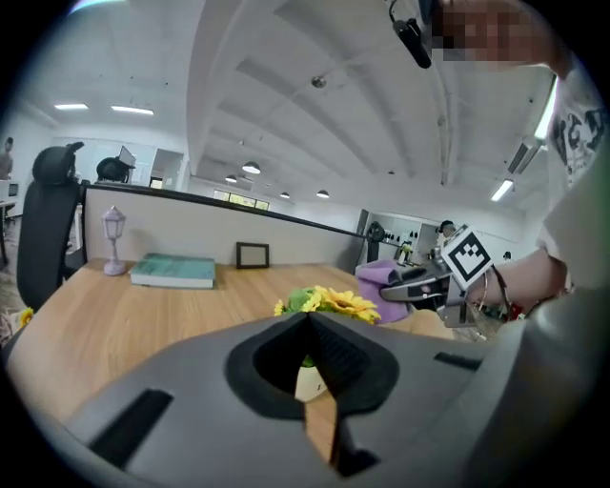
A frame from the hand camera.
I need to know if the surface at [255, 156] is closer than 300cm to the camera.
No.

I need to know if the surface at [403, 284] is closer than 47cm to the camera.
Yes.

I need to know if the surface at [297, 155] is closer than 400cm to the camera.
No.

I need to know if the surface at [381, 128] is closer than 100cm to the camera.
No.

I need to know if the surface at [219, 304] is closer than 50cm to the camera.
Yes.

